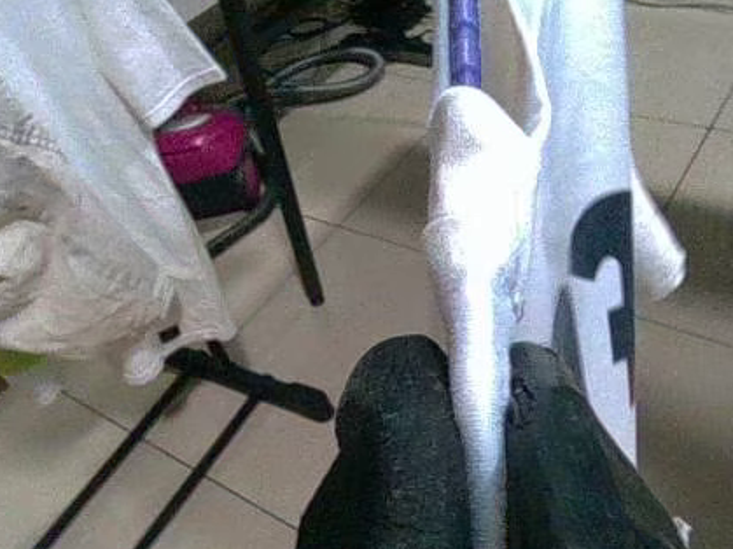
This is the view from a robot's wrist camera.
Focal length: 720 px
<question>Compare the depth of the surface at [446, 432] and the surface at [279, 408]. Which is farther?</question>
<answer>the surface at [279, 408]</answer>
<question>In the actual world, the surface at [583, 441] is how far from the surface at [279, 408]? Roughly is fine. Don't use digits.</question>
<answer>ninety-nine centimetres</answer>
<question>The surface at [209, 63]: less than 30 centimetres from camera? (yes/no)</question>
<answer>no</answer>
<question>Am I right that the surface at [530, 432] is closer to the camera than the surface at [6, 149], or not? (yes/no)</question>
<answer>yes</answer>
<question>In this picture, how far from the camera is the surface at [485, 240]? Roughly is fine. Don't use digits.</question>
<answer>eight centimetres</answer>
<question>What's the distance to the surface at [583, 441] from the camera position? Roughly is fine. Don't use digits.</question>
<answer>six centimetres</answer>
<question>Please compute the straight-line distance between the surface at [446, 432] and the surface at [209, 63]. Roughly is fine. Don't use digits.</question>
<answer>seventy centimetres</answer>
